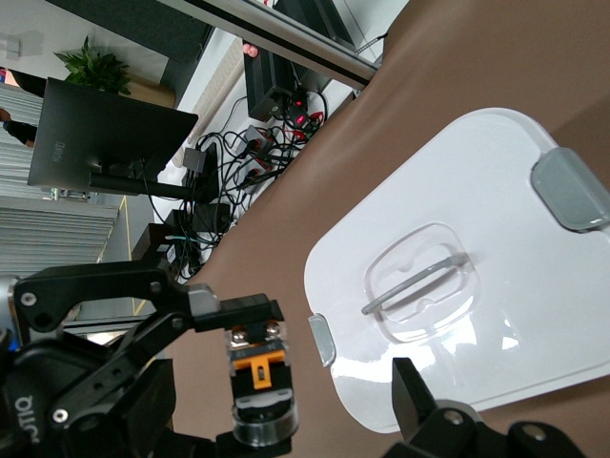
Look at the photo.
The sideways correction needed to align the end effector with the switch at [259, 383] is 0.014 m to the left.
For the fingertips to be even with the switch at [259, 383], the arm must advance 0.025 m.
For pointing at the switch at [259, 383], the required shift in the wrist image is down.
